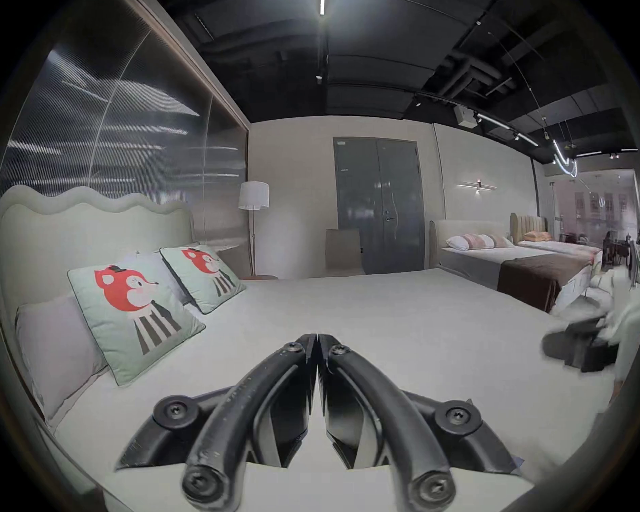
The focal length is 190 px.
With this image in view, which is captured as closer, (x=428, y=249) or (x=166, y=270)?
(x=166, y=270)

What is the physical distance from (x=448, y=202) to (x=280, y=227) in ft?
9.367

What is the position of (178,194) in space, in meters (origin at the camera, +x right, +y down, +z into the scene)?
(-1.137, -0.494, 1.230)

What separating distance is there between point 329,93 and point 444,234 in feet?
9.057

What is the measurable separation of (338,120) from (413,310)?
10.190 ft

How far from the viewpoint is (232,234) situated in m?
2.284

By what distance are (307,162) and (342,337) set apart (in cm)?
275.7

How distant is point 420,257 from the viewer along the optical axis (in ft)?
9.748

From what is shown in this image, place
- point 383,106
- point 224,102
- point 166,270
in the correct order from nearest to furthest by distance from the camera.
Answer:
point 166,270
point 224,102
point 383,106

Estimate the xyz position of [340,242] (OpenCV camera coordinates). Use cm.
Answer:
(21.7, -14.8, 204.4)

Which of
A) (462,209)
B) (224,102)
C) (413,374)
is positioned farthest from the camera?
(462,209)

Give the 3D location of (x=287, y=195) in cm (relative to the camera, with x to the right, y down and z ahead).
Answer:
(-49.5, -91.2, 278.2)

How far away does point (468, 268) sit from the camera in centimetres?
196.7

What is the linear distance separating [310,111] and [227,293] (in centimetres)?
311.1

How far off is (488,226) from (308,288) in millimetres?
3593

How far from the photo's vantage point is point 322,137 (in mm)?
2682

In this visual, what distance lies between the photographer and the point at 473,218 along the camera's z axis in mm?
2805

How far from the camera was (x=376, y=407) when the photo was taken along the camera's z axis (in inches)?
2.04

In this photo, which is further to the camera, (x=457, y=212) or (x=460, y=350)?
(x=457, y=212)

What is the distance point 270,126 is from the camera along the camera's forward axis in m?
2.651

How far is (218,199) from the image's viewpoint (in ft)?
6.313

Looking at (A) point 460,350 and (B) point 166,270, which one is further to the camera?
(B) point 166,270

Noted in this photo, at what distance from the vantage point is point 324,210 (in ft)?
9.278
